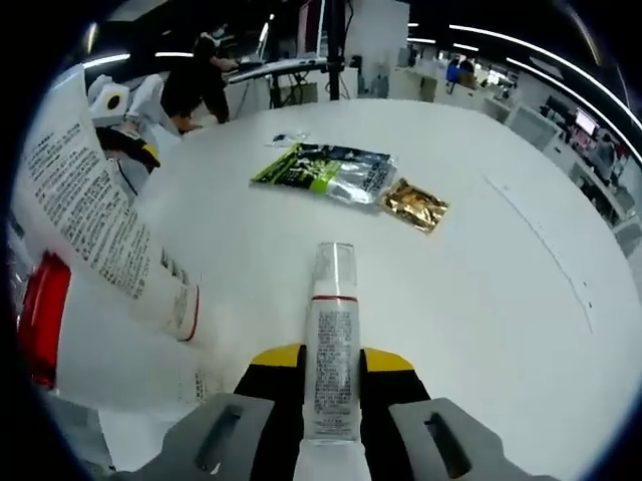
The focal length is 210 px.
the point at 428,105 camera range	20.7 in
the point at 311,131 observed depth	13.1 in
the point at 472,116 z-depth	20.9 in
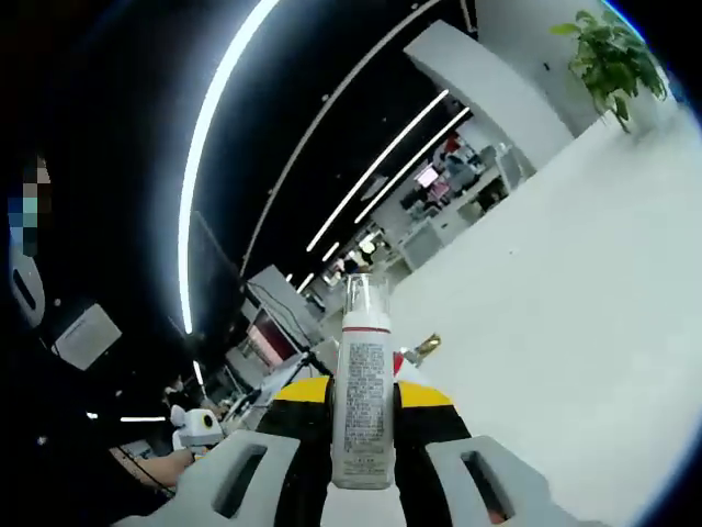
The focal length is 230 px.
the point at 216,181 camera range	87.7 in
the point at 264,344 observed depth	37.0 in
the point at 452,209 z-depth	99.0 in
